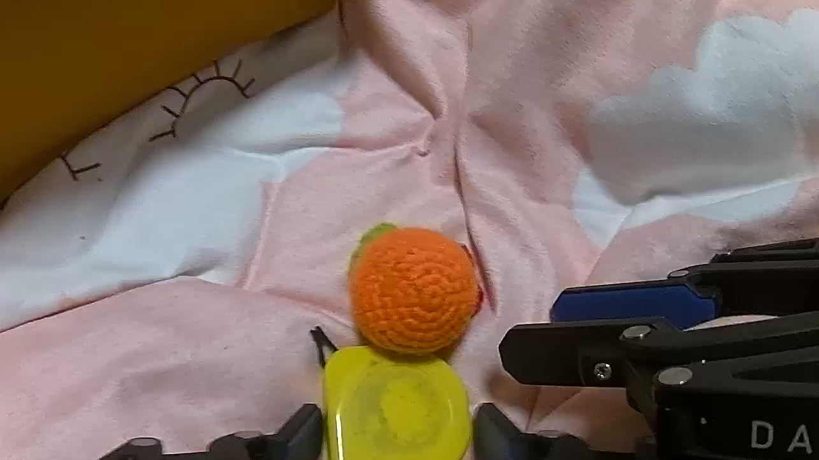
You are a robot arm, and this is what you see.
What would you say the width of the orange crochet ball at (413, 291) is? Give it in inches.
Around 1.8 inches

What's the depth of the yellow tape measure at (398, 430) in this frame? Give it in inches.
Around 5.4 inches

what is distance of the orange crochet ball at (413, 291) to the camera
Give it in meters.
Around 0.148 meters

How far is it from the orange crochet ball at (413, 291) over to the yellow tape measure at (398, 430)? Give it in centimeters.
Around 4.3 centimeters

